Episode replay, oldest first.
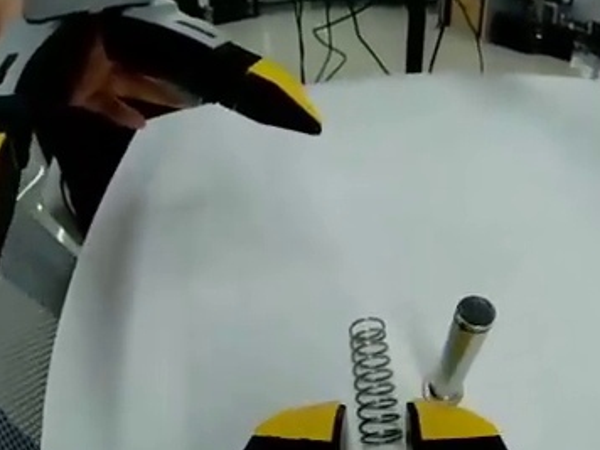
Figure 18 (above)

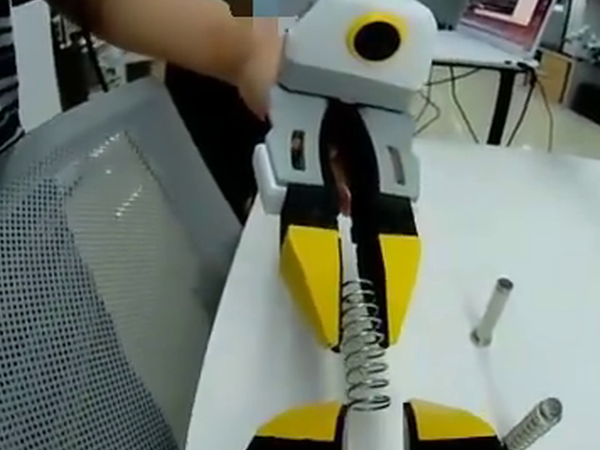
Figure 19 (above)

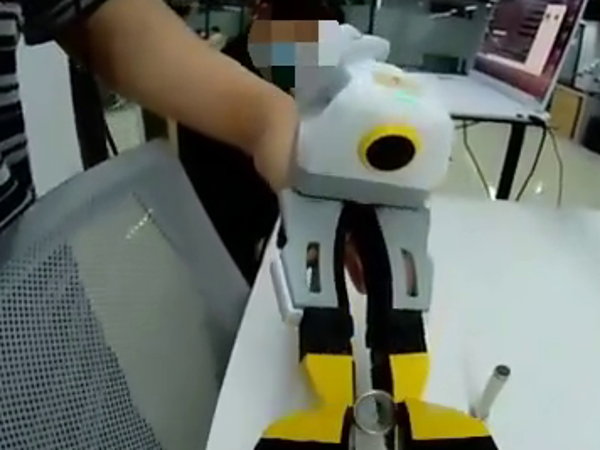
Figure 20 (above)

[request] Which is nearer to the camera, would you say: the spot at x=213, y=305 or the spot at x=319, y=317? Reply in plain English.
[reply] The spot at x=319, y=317 sits closer.
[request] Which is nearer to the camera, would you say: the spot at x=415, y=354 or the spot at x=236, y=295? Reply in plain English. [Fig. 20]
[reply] The spot at x=415, y=354 is closer.
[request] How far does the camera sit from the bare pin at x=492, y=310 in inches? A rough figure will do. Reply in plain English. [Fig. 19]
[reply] That's 8 inches.
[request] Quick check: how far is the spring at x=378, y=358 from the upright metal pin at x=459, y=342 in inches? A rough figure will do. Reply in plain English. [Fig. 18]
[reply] About 2 inches, straight-line.
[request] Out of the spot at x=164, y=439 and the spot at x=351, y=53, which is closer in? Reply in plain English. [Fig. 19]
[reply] Should be the spot at x=351, y=53.
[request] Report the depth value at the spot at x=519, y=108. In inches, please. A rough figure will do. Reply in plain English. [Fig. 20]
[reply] The spot at x=519, y=108 sits about 20 inches away.
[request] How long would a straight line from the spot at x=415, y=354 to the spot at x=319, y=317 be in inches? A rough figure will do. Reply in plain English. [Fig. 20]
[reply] 2 inches or so.
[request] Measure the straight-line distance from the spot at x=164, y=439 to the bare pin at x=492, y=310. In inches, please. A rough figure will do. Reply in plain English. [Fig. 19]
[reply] I'd say 9 inches.
